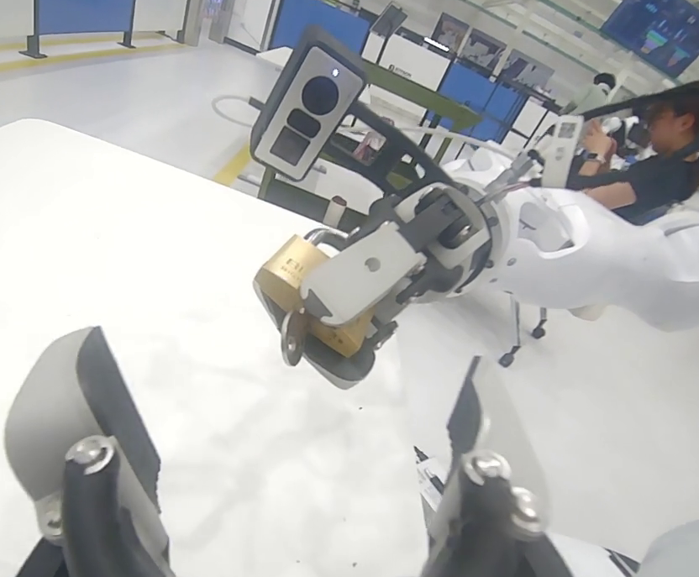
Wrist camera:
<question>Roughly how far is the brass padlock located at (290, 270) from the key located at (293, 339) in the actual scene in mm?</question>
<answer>25 mm</answer>
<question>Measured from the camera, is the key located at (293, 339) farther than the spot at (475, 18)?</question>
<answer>No</answer>
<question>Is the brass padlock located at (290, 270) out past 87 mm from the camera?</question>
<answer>Yes</answer>
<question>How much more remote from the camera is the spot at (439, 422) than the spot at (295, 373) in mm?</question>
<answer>988 mm</answer>
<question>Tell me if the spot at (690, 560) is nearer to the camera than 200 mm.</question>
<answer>No</answer>
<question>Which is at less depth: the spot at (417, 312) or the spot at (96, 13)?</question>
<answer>The spot at (417, 312)</answer>
